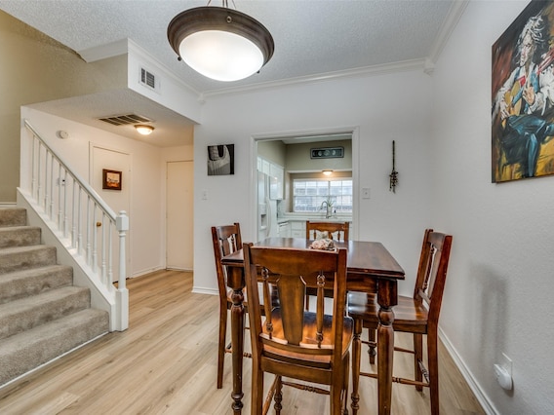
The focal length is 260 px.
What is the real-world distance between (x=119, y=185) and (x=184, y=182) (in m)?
1.02

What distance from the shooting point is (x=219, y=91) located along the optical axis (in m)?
3.44

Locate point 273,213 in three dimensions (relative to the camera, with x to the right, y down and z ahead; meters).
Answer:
(-0.07, 0.11, 4.76)

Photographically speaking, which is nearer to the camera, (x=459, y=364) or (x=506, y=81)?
(x=506, y=81)

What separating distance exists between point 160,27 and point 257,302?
2.41 meters

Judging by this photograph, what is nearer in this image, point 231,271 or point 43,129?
point 231,271

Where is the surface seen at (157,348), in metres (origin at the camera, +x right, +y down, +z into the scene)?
(-0.99, 1.17, 2.18)

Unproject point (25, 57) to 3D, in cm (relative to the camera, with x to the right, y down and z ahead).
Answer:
(-290, -173, 301)

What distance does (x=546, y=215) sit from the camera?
1.11m

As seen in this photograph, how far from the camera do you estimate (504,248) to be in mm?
1412

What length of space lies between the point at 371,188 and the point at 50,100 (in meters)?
3.63

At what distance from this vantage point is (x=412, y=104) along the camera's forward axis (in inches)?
112

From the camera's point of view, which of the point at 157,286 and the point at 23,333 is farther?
the point at 157,286

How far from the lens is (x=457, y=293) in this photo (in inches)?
80.5

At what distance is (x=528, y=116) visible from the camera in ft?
3.94

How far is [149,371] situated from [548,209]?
2.46 meters

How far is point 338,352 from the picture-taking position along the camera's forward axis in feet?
3.46

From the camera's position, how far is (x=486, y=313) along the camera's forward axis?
5.24 ft

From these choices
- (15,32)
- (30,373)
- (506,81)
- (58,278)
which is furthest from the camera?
(15,32)

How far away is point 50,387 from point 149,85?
264 centimetres

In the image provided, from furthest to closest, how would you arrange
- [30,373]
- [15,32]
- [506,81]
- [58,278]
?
[15,32] > [58,278] > [30,373] > [506,81]

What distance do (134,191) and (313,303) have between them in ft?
10.8

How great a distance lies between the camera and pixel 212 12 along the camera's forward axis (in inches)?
51.1
